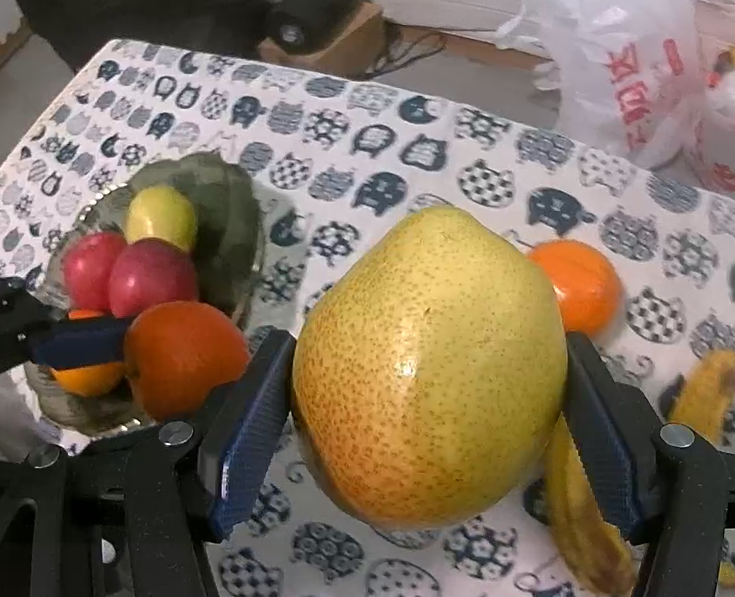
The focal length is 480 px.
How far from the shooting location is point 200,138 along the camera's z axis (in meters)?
0.452

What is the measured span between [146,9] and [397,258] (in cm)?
85.1

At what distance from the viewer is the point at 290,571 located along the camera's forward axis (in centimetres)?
25.4

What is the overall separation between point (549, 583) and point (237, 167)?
0.347 meters

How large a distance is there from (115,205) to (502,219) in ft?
1.153

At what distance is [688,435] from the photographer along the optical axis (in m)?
0.071

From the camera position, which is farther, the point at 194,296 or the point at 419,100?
the point at 419,100

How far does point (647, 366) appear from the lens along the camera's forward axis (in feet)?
0.862

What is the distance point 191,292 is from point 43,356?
179 mm

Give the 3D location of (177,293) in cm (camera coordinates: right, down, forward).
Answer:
(-13.0, 0.0, 31.3)

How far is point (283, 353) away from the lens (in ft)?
0.365

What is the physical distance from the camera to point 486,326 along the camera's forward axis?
0.085 meters

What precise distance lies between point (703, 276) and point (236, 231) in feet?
1.156

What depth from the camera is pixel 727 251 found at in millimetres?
256

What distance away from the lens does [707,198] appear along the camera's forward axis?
0.264 metres

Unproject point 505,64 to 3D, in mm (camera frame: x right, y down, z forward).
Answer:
(275, -469, 860)

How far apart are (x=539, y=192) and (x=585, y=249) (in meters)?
0.082

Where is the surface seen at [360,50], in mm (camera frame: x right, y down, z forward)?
(-25, -516, 916)

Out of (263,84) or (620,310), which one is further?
(263,84)

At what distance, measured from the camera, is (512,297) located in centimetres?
9.0

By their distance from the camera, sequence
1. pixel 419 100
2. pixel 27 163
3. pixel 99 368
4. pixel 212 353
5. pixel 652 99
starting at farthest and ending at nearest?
1. pixel 652 99
2. pixel 27 163
3. pixel 419 100
4. pixel 99 368
5. pixel 212 353

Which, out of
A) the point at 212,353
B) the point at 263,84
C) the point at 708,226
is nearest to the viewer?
the point at 212,353

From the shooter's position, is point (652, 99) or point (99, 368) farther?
point (652, 99)
